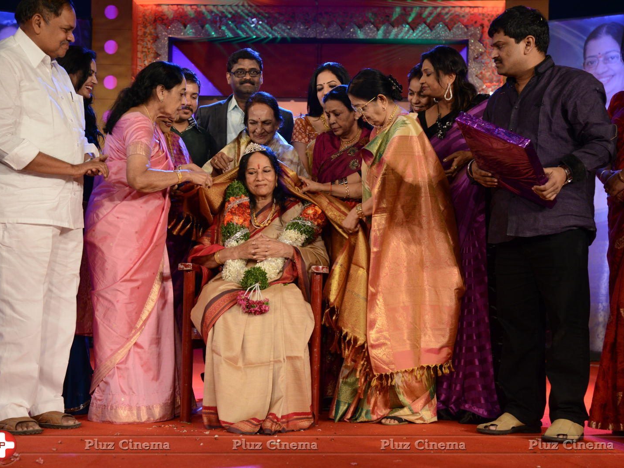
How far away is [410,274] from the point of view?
3.67m

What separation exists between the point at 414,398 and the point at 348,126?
1.69 metres

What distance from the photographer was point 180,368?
3.96 m

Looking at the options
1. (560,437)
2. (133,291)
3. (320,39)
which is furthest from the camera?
(320,39)

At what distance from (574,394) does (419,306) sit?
91 centimetres

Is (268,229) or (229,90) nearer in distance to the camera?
(268,229)

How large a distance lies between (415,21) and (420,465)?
20.2ft

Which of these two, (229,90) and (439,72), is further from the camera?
(229,90)

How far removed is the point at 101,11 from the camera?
304 inches

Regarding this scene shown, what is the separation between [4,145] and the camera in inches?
122

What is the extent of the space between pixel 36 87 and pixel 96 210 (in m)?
0.75

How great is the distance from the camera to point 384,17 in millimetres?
7818

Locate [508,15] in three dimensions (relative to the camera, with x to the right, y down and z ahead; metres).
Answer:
(0.95, -1.06, 3.27)

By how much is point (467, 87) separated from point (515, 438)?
2.01m

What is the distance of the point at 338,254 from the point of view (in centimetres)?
394

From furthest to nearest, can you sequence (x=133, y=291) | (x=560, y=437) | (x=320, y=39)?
(x=320, y=39), (x=133, y=291), (x=560, y=437)

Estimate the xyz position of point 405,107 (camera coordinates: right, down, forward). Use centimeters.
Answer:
(111, -151, 802)

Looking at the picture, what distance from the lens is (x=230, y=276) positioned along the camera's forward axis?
373cm

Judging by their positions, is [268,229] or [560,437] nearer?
[560,437]

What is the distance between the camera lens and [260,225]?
3.95 meters

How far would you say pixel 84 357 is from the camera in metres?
3.91

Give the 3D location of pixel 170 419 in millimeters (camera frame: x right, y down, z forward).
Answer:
(-777, 1018, 3717)

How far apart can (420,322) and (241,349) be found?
0.97 meters
